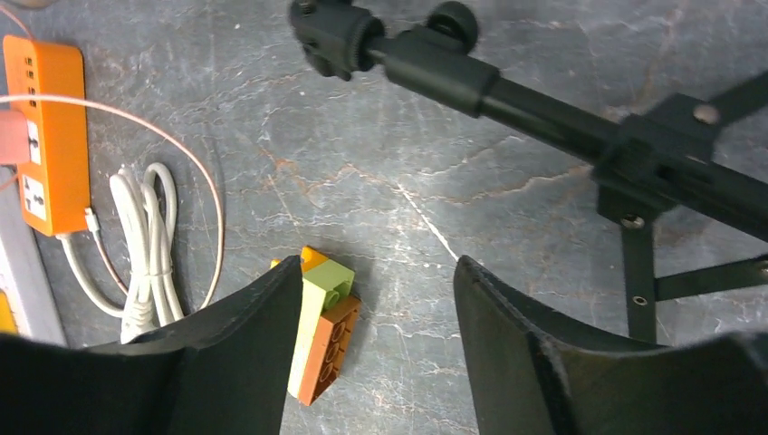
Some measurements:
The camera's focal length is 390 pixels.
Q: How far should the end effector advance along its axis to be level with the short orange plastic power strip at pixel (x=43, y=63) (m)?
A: Approx. 0.194 m.
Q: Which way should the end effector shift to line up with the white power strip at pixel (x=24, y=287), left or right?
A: Left for the white power strip at pixel (x=24, y=287).
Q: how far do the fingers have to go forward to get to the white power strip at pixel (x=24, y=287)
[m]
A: About 0.117 m along the axis.
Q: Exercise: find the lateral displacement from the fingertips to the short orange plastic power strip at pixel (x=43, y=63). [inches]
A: Around 10.0 in to the left.
